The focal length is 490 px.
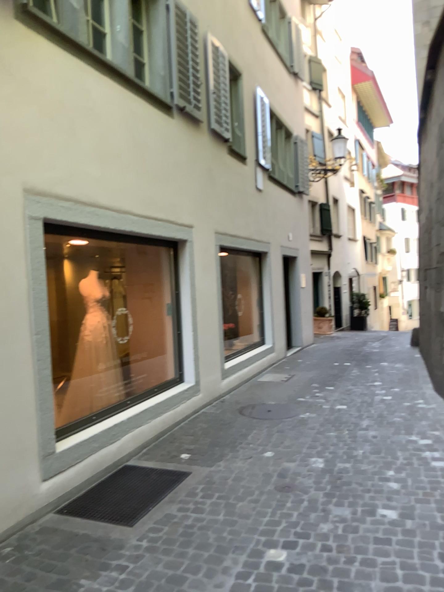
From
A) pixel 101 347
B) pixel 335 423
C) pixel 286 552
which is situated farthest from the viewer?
pixel 335 423

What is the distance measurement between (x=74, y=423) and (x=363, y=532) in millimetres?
2384

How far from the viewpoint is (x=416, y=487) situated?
3391 millimetres

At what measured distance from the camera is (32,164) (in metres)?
3.40

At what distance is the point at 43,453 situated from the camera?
339cm

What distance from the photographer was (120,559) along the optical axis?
277 centimetres

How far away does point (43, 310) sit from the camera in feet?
11.4

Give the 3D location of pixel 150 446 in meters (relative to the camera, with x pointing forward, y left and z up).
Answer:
(4.55, 0.68, -1.42)

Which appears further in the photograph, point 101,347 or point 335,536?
point 101,347

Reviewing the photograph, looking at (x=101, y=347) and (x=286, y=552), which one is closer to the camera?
(x=286, y=552)

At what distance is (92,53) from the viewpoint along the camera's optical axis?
4.06m

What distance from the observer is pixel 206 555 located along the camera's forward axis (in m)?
2.76

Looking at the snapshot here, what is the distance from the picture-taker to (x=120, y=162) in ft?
14.5

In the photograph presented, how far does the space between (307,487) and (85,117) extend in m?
3.35

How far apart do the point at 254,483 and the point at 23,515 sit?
161 cm

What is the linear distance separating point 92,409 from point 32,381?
3.44 feet

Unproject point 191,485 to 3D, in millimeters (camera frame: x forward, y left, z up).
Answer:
(3695, 234, -1449)

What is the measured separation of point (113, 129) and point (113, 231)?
91cm

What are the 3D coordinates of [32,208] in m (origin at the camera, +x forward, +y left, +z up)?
(3.38, 1.32, 0.60)

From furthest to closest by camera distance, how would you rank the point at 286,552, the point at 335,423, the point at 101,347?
the point at 335,423, the point at 101,347, the point at 286,552

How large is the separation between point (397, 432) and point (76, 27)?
4452mm

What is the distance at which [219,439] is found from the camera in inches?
184
